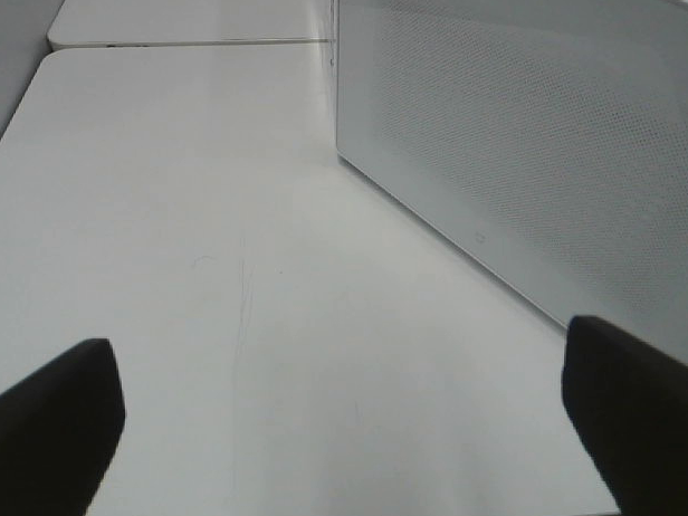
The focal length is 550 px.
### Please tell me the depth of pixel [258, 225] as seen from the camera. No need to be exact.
around 501 mm

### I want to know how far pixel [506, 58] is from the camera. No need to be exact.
around 336 mm

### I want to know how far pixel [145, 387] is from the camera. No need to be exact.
around 400 mm

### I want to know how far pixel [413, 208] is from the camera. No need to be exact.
around 498 mm

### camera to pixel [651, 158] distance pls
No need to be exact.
around 298 mm

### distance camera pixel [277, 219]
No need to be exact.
around 505 mm

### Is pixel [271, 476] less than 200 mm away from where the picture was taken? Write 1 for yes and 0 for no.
0

